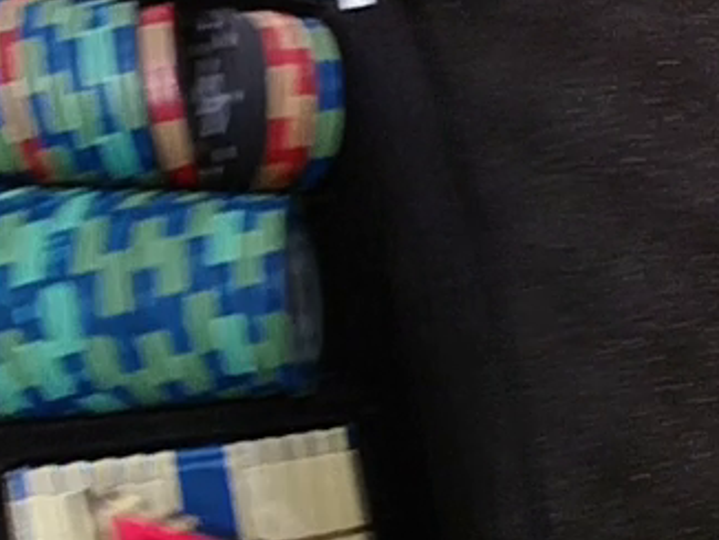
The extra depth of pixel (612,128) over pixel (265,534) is 22 mm.
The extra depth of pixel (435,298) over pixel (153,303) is 32 mm.
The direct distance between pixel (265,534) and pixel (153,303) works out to 45 mm.
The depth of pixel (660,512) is 135 mm.
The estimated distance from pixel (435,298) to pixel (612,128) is 51 mm.
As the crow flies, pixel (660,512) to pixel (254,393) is 83 mm.
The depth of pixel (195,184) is 140 mm.
